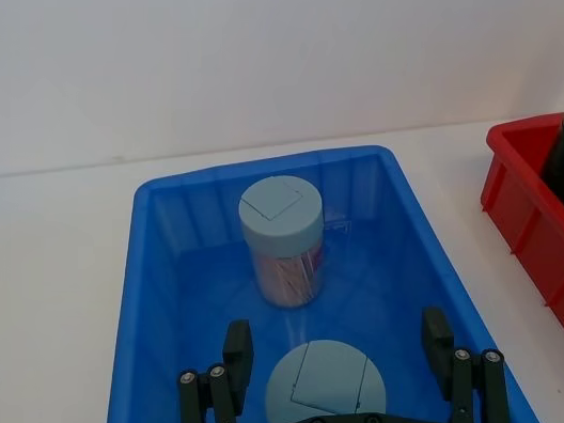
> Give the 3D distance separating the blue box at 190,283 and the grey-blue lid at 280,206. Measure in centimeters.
Roughly 10.8 cm.
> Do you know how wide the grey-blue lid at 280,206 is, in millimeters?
Best guess: 46 mm.
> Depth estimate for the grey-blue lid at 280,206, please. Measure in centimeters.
It's roughly 24.5 cm from the lens.
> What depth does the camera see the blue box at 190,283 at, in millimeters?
It's 303 mm away.
